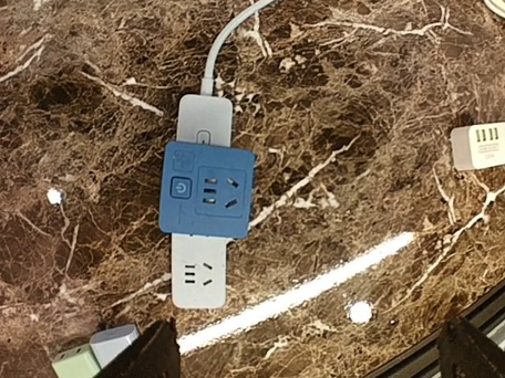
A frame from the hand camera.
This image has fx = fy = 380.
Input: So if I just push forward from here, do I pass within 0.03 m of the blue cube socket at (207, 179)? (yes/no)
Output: no
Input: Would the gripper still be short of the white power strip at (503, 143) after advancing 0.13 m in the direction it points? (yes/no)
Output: yes
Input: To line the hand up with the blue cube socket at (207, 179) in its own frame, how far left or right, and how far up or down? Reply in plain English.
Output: The sideways and vertical offset from the gripper's axis to the blue cube socket at (207, 179) is 0.065 m to the left and 0.032 m down.
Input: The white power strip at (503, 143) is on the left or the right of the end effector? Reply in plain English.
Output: Relative to my fingers, the white power strip at (503, 143) is on my right.
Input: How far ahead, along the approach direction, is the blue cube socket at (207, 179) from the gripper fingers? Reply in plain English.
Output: Projected onto the approach axis, the distance from the fingertips to the blue cube socket at (207, 179) comes to 0.144 m.
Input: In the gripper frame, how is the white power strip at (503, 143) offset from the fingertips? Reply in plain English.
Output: The TCP reaches the white power strip at (503, 143) after a tool-frame translation of 0.226 m to the right, 0.078 m down and 0.305 m forward.
